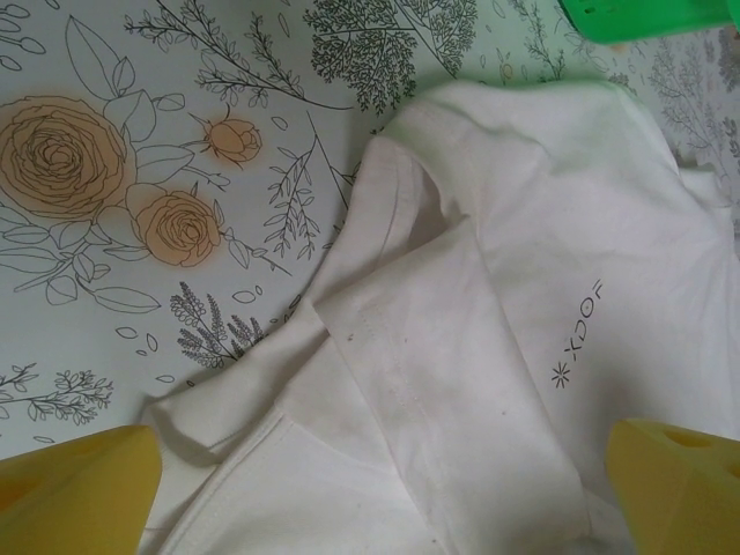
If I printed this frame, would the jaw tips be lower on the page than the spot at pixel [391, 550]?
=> No.
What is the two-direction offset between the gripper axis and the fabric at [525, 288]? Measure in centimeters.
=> Shift 8.7 centimetres to the right and 5.0 centimetres down.
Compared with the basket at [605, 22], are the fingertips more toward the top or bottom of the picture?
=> The fingertips are nearer the bottom of the picture than the basket at [605, 22].
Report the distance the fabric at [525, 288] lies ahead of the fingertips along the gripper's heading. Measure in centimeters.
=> 16.7 centimetres more.
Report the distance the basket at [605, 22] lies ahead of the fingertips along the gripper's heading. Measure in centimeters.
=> 22.7 centimetres more.
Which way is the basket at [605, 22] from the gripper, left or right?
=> Right.
